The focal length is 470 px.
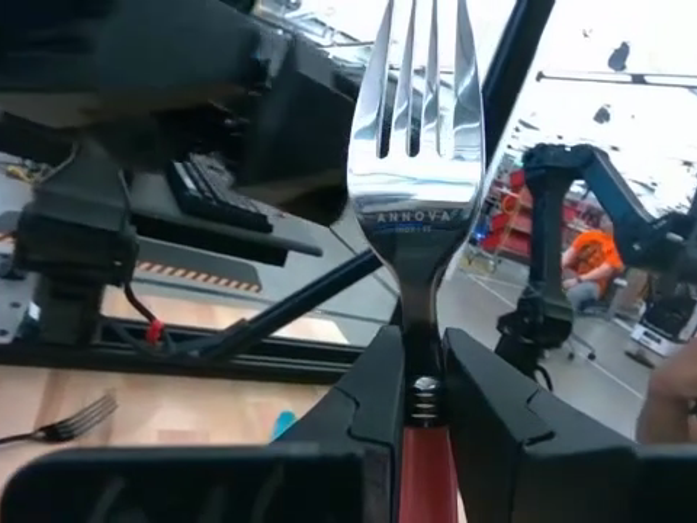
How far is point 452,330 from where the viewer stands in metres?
0.102

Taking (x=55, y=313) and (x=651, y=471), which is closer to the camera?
(x=651, y=471)

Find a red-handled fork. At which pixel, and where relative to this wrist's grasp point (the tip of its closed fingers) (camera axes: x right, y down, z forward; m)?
(411,160), offset (-0.004, -0.042, -0.008)

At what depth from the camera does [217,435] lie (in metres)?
0.422

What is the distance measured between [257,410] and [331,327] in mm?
244

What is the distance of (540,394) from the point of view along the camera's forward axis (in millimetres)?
70

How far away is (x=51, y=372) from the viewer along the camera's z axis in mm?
429

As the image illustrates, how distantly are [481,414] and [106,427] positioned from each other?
398mm

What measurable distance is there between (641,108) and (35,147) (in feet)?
15.114

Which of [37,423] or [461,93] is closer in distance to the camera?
[461,93]

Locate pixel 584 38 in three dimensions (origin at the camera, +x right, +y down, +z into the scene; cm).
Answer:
(210.6, -199.0, 404.5)

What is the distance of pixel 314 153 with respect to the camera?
14.5 centimetres

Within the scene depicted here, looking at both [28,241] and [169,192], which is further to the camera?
[169,192]

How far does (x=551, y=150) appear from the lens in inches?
27.28

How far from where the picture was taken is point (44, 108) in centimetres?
11.8

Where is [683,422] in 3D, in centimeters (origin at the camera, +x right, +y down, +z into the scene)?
(28.6, 13.7, 37.8)

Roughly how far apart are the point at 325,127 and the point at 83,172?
351 millimetres

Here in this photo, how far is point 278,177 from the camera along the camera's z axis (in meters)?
0.152

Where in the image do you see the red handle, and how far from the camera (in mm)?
(418, 435), 93 mm
